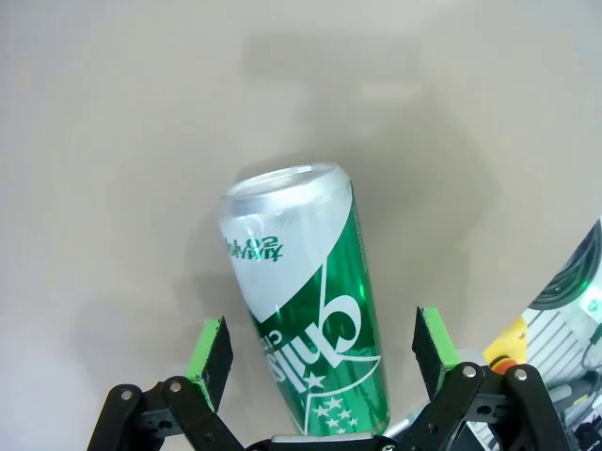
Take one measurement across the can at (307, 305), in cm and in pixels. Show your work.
True size ≈ 4.7 cm
Endpoints: (252, 317), (372, 293)
Size in the image = √((372 − 252)² + (317 − 293)²) = 122 px
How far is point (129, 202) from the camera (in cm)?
15.1
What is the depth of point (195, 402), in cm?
9.2
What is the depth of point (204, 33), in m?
0.130
